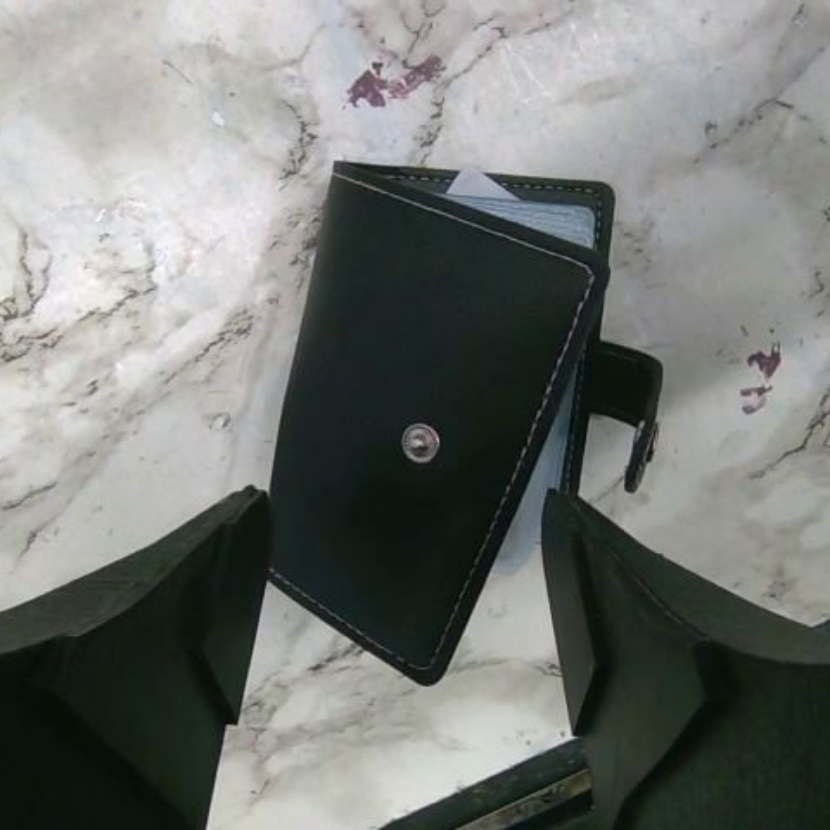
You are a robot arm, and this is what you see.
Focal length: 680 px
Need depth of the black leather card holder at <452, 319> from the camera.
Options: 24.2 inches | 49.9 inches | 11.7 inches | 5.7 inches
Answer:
5.7 inches
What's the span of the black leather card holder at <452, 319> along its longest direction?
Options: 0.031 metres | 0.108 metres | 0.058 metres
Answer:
0.108 metres
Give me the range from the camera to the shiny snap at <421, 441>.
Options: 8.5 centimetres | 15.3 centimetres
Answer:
15.3 centimetres
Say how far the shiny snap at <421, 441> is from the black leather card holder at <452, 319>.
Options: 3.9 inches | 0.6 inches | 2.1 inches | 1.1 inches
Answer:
1.1 inches
